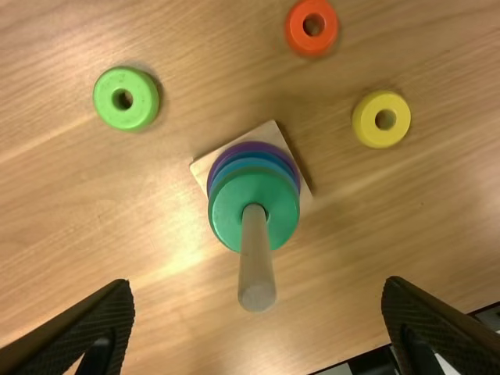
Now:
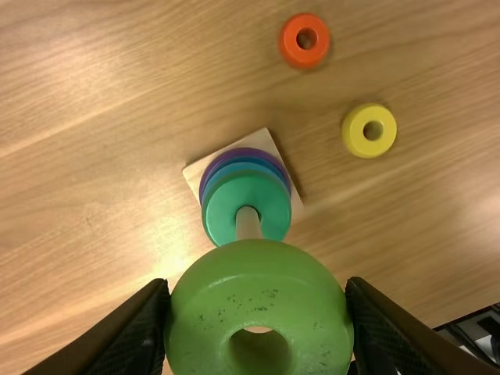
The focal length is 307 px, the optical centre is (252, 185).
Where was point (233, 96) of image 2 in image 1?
[238, 88]
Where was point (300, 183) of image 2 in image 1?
[310, 175]
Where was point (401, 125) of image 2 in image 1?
[416, 112]
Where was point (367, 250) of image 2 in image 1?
[380, 242]
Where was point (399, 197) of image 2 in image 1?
[414, 187]
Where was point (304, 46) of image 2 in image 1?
[311, 33]
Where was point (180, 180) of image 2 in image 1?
[187, 175]
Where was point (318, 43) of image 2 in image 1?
[326, 29]
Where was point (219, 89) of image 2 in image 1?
[225, 81]
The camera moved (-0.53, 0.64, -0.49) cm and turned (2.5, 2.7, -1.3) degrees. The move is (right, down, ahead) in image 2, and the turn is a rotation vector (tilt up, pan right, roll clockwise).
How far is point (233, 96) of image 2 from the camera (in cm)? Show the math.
Same point in image 1: (238, 88)
Lens distortion: small
Without the rotation = (238, 88) rotated by (-2.5, -2.7, 1.3) degrees = (226, 102)
Disparity in x = 226 − 233 = -7 px, too small to triangulate
Depth ≈ 27.5 cm
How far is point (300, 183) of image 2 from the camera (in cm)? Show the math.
Same point in image 1: (310, 175)
Lens distortion: small
Without the rotation = (310, 175) rotated by (-2.5, -2.7, 1.3) degrees = (295, 190)
Disparity in y = 190 − 183 = 7 px, too small to triangulate
Depth ≈ 29.5 cm
